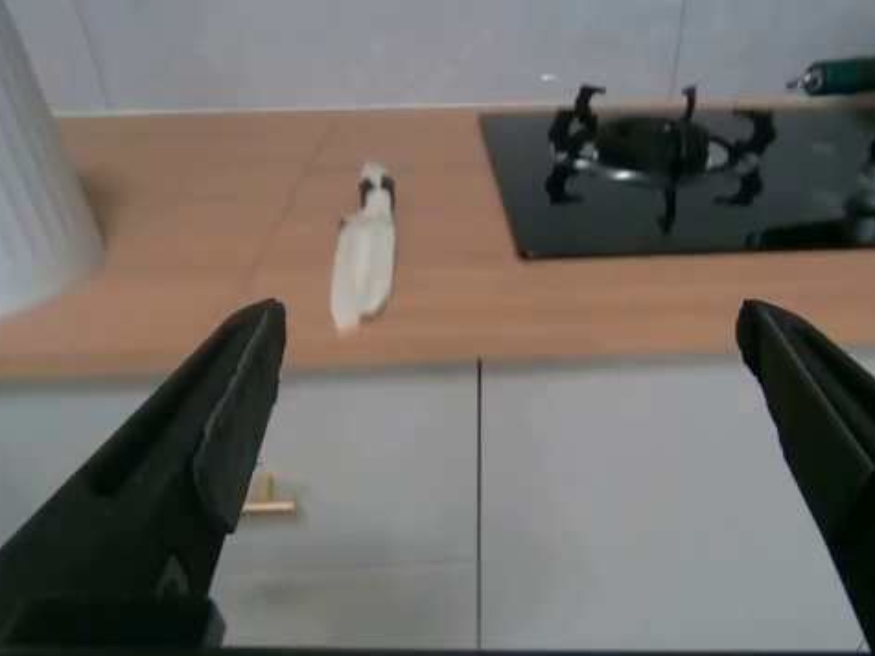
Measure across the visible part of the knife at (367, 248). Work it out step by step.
Physical size: about 3.8 cm
Endpoints: (337, 245), (395, 252)
Apparent size = sqrt((395 - 337)^2 + (252 - 245)^2) = 58 px
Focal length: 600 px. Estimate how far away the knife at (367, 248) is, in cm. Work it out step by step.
Distance = focal length * physical size / apparent size = 600 * 3.8 / 58 = 39.3 cm
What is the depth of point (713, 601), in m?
0.665
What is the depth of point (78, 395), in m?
0.383
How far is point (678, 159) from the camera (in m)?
0.530
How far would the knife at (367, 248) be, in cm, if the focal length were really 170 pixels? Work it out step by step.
Distance = focal length * physical size / apparent size = 170 * 3.8 / 58 = 11.1 cm
